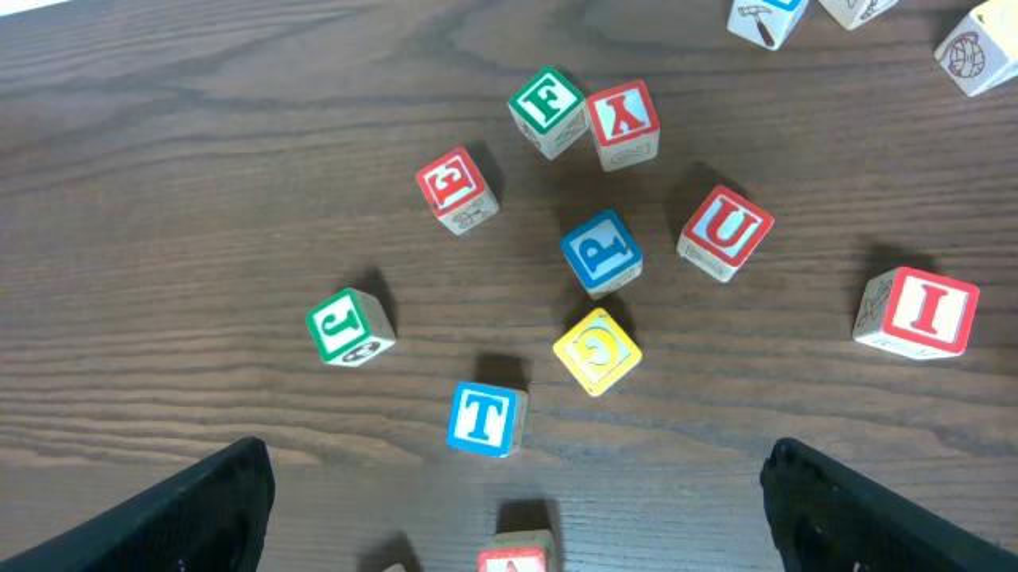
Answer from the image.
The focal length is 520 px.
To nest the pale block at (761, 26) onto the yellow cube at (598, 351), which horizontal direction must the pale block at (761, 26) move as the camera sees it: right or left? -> Left
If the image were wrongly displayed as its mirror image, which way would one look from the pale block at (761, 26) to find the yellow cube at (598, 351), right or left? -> Right
